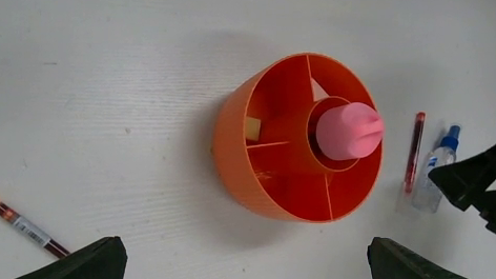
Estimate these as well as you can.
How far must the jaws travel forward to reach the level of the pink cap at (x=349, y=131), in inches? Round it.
The pink cap at (x=349, y=131) is 6in ahead.
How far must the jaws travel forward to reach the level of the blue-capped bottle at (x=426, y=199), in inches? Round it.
The blue-capped bottle at (x=426, y=199) is 10in ahead.
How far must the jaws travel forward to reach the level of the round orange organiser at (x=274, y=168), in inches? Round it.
The round orange organiser at (x=274, y=168) is 7in ahead.
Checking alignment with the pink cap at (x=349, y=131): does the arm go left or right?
For the pink cap at (x=349, y=131), it's right.
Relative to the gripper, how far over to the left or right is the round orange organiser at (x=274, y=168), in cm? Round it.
Estimate: 2cm right.
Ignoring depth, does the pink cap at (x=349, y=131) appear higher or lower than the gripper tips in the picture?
In the picture, the pink cap at (x=349, y=131) appears higher than the gripper tips.
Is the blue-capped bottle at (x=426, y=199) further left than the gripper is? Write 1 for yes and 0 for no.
0
